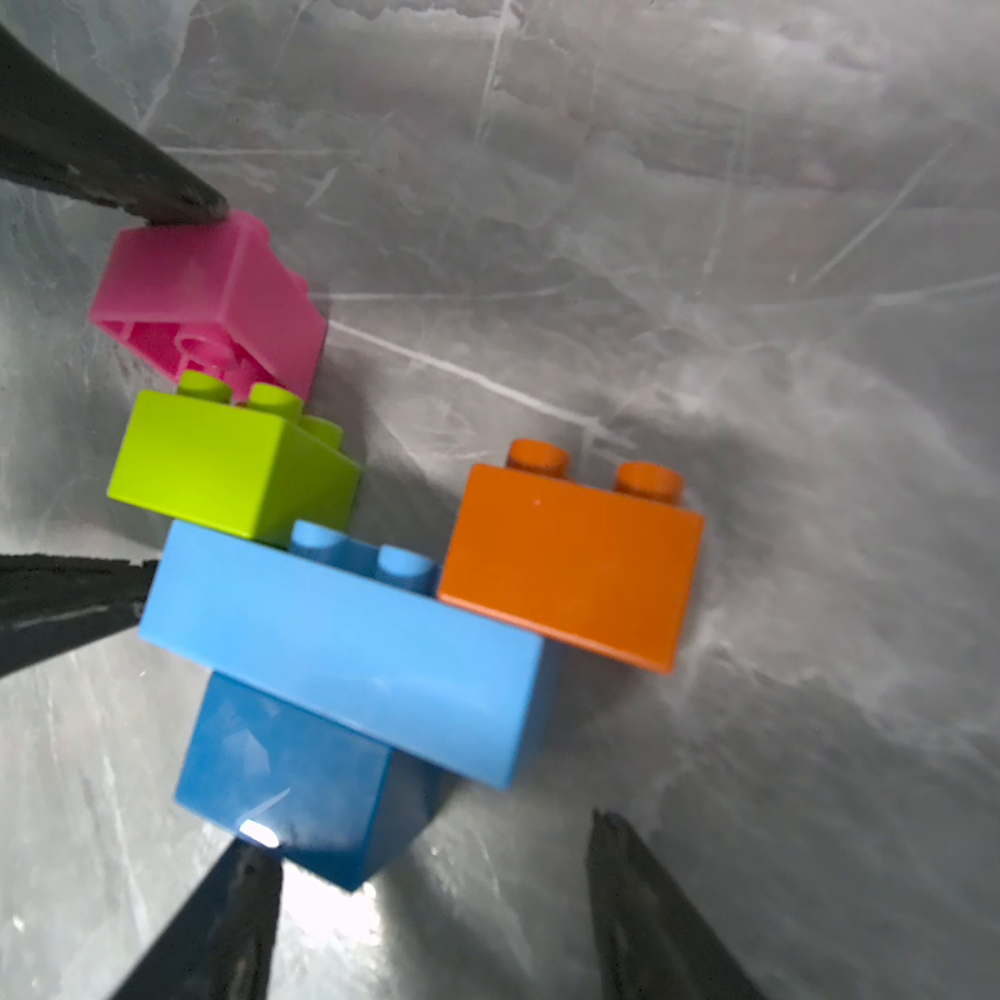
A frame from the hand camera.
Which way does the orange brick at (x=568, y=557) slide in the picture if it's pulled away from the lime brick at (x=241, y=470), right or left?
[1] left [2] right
2
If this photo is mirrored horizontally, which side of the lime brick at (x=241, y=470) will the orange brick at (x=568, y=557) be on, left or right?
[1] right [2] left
2
